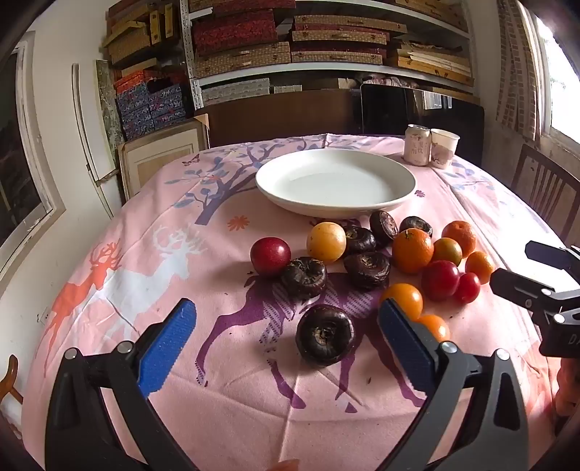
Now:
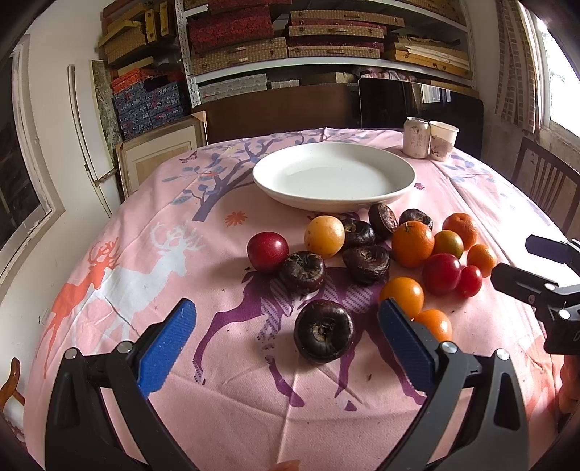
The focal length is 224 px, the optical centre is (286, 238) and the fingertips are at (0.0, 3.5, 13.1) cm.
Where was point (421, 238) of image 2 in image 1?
[420, 245]
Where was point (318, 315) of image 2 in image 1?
[320, 319]
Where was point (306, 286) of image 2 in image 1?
[308, 291]
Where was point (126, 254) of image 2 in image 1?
[128, 256]
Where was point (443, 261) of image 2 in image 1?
[442, 267]
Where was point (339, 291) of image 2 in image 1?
[340, 296]
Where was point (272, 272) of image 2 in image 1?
[274, 276]
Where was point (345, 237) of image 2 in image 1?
[347, 243]
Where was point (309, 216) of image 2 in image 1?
[311, 222]
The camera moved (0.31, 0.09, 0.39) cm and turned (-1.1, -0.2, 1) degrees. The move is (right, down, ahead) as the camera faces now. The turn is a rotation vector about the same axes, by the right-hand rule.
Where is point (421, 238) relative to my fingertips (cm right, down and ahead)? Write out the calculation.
Same point in image 1: (420, 245)
Lens distortion: too large to triangulate
Estimated depth: about 17.9 cm
Right of the camera: about 12.4 cm
Down from the camera: about 0.0 cm
Offset = (right, down, depth) - fingertips = (12.4, 0.0, 17.9) - (0.0, 3.5, 13.1) = (12.4, -3.5, 4.8) cm
Between the fingers? no
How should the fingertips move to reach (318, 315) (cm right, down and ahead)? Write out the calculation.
Same point in image 1: (320, 319)
Lens distortion: small
Without the rotation = (320, 319) rotated by (1.1, 0.2, -1) degrees = (322, 314)
Parallax in x = 322 - 318 = 4 px, too small to triangulate
Estimated depth: about 13.9 cm
Right of the camera: about 2.1 cm
Down from the camera: about 5.0 cm
Offset = (right, down, depth) - fingertips = (2.1, 5.0, 13.9) - (0.0, 3.5, 13.1) = (2.1, 1.5, 0.8) cm
Between the fingers? maybe
